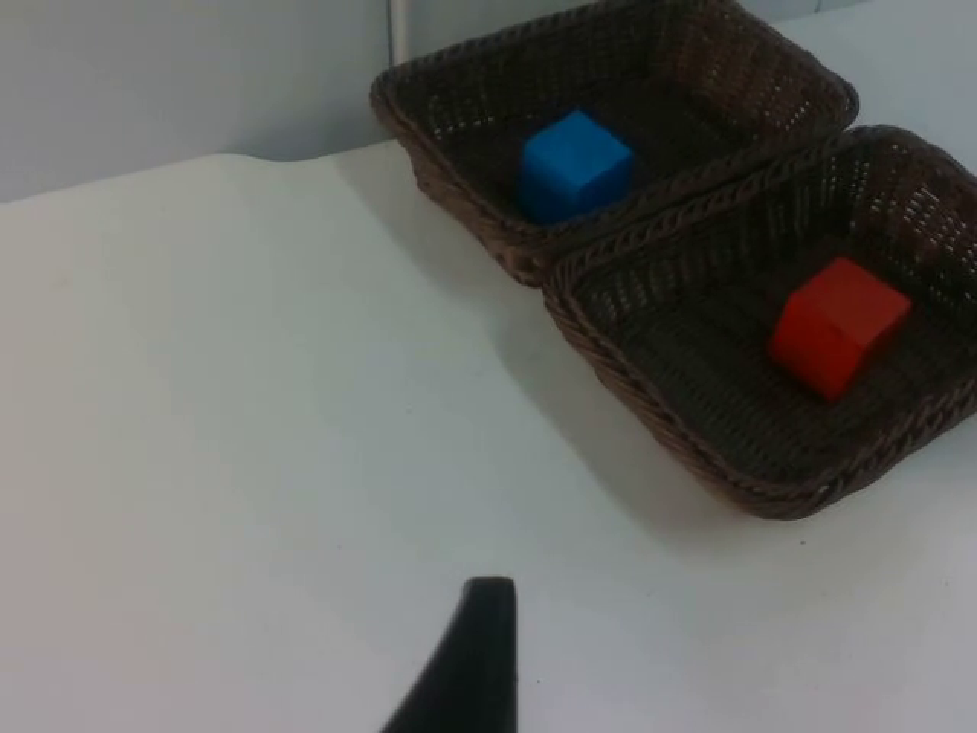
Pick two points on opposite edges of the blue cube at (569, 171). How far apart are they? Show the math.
Real span ≈ 7.6 cm
Edges: (517, 201), (622, 142)
Span in the image = √((622 - 517)² + (201 - 142)²) = 120 px
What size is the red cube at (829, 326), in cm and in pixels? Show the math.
Real span ≈ 6.9 cm
Edges: (793, 373), (872, 274)
Span in the image = √((872 - 793)² + (373 - 274)²) = 127 px
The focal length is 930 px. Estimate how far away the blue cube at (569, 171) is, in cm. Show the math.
Depth = focal length · real span / span in the image = 930 · 7.6 / 120 = 58.9 cm
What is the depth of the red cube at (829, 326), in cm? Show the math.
Depth = focal length · real span / span in the image = 930 · 6.9 / 127 = 50.5 cm
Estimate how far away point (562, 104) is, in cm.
69.5
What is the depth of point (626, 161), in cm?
58.1
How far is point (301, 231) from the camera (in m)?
0.62
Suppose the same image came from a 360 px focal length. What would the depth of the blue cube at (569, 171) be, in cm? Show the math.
Depth = focal length · real span / span in the image = 360 · 7.6 / 120 = 22.8 cm
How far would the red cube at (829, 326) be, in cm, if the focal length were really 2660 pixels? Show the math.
Depth = focal length · real span / span in the image = 2660 · 6.9 / 127 = 144.5 cm
